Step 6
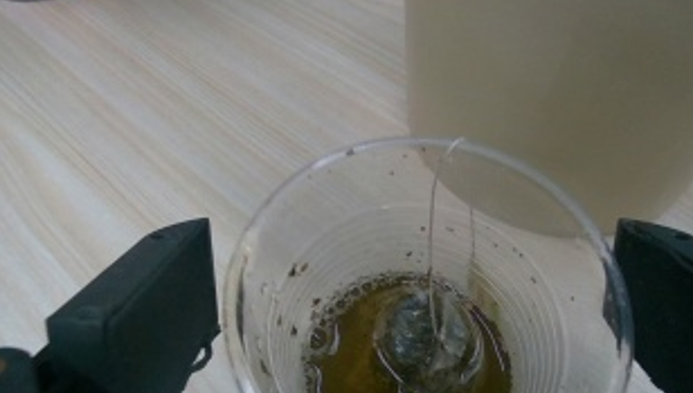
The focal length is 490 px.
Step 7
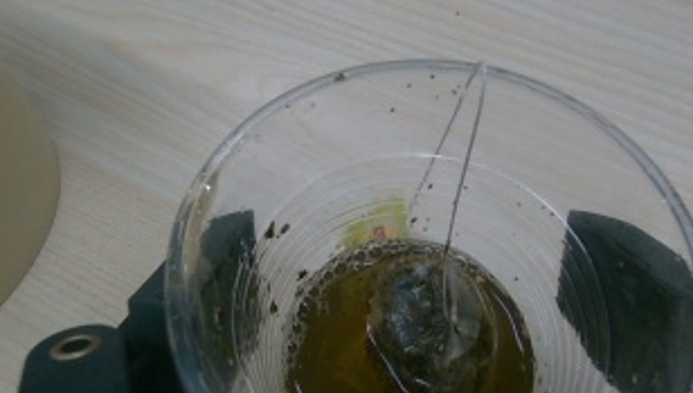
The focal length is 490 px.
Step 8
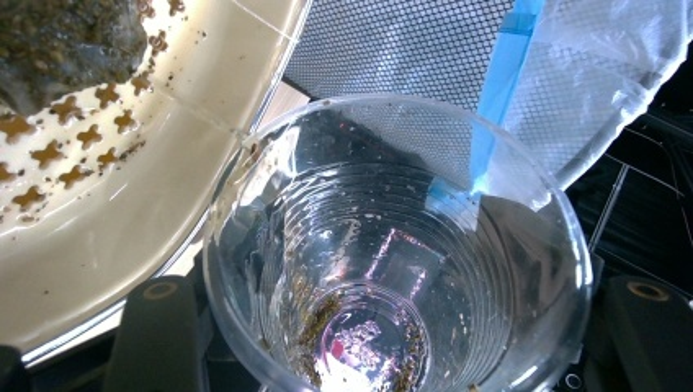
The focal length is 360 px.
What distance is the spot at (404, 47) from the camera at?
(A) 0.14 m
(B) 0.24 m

B

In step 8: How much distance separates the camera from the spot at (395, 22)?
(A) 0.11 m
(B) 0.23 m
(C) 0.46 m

B

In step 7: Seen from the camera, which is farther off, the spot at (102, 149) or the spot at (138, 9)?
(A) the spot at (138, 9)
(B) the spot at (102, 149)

A

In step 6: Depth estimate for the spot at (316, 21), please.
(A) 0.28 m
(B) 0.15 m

A

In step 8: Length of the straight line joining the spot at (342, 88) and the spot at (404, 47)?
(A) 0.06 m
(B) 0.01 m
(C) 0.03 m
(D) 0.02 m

A

